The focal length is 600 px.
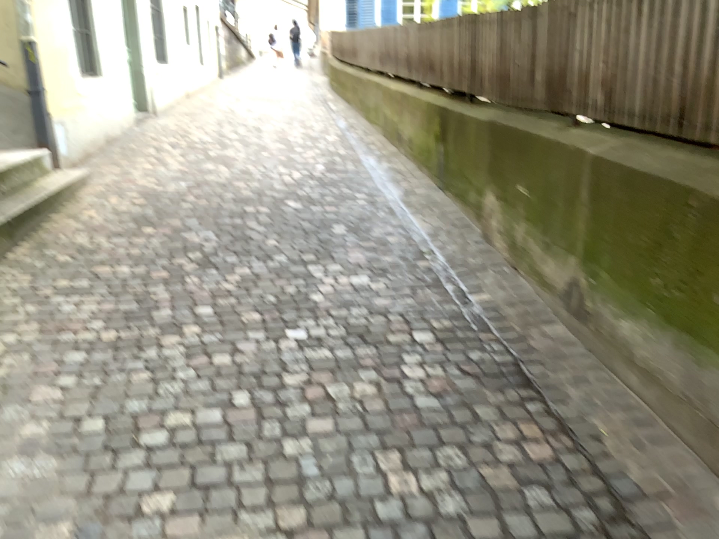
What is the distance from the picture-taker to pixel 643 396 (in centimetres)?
230

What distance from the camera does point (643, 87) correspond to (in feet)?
7.81

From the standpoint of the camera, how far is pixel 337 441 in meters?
2.11

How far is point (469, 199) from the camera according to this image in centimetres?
448

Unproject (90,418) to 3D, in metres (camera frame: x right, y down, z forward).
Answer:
(-0.96, 0.54, 2.19)

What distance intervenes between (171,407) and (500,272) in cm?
209

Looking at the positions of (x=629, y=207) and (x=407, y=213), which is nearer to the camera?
(x=629, y=207)

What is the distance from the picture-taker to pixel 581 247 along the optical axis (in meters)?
2.68

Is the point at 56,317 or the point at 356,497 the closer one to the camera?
the point at 356,497

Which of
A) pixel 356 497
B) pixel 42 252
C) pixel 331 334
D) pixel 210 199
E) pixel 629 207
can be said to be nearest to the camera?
pixel 356 497

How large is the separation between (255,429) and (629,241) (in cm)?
157

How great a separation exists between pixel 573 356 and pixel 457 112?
2.40 meters

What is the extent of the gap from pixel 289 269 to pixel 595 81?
6.27 ft

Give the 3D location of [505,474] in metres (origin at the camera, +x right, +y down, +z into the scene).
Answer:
(0.50, 0.67, 1.97)

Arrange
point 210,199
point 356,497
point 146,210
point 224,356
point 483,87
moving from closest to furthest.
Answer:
1. point 356,497
2. point 224,356
3. point 483,87
4. point 146,210
5. point 210,199

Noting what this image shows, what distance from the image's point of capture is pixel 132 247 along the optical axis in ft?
12.7

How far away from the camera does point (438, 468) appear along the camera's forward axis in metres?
1.99

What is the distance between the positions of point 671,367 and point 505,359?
716 millimetres

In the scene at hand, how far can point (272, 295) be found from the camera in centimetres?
323

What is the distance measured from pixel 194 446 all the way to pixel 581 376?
1.58 m

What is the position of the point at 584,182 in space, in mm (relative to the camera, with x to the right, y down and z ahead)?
(1008, -382, 2619)

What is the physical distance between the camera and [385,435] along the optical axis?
215 centimetres
